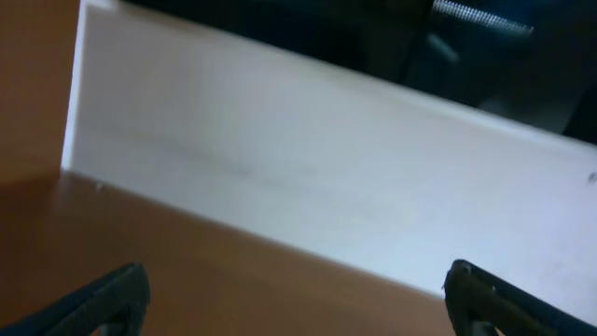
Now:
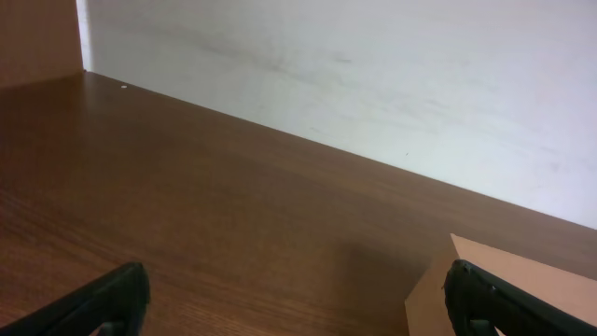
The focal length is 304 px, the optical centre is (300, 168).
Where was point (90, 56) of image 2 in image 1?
[71, 155]
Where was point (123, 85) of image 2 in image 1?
[99, 183]
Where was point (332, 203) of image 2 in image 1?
[298, 310]
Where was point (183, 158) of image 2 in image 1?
[152, 263]
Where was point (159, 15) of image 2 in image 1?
[144, 124]
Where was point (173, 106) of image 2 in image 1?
[146, 206]
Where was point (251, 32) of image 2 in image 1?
[227, 142]
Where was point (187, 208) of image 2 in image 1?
[151, 321]
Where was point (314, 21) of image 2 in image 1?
[284, 135]
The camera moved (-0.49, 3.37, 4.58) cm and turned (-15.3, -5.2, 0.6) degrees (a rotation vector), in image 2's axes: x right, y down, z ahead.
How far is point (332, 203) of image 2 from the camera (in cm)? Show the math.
Match in image 1: (298, 310)
Lens distortion: small
Without the rotation = (298, 310) rotated by (15.3, 5.2, -0.6) degrees = (326, 220)
Disparity in y = 220 - 203 = 17 px
Pixels from centre = 220 - 168 = 52 px
Depth = (focal length * move down - pixels from centre * move ahead) / disparity = (304 * 3.37 - 52 * 4.58) / 17 = (1024.48 - 238.16) / 17 = 786.32 / 17 = 46.3 cm
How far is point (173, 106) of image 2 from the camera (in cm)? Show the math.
Match in image 1: (146, 206)
Lens distortion: small
Without the rotation = (146, 206) rotated by (15.3, 5.2, -0.6) degrees = (179, 126)
Disparity in y = 126 - 106 = 20 px
Pixels from centre = 126 - 168 = -42 px
Depth = (focal length * move down - pixels from centre * move ahead) / disparity = (304 * 3.37 - (-42) * 4.58) / 20 = (1024.48 - (-192.36)) / 20 = 1216.84 / 20 = 60.8 cm
